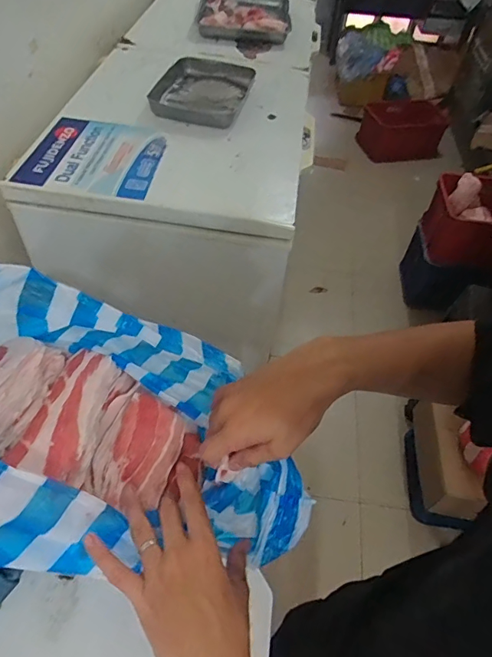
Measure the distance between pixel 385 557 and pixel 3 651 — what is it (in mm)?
1390

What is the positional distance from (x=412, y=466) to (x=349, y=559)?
402mm

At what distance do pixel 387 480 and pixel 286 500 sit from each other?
1.324m

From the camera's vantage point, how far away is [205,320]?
143.0cm

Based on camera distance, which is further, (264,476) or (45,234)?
(45,234)

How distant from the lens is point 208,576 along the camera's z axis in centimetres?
35.5

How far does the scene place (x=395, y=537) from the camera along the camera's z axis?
61.54 inches

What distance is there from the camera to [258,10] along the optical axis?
60.97 inches

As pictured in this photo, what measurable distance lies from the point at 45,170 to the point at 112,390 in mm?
704

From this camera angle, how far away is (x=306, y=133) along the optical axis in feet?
4.021

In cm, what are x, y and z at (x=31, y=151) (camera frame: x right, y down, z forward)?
(-48.8, -40.1, 100.1)

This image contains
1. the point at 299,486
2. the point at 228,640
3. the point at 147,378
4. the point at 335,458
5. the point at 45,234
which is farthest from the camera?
the point at 335,458

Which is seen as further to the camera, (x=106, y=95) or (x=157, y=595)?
(x=106, y=95)

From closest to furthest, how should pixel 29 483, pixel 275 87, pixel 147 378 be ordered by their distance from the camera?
1. pixel 29 483
2. pixel 147 378
3. pixel 275 87

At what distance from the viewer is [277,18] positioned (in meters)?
1.566

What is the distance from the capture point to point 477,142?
229.8cm

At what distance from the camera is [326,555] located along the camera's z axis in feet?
5.022

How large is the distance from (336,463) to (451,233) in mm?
1004

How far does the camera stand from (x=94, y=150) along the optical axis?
105.5 cm

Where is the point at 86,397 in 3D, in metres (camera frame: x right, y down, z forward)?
(-0.173, 0.075, 0.480)

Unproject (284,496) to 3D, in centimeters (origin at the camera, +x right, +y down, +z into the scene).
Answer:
(3.9, 17.1, 44.8)

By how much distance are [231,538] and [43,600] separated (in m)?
0.226
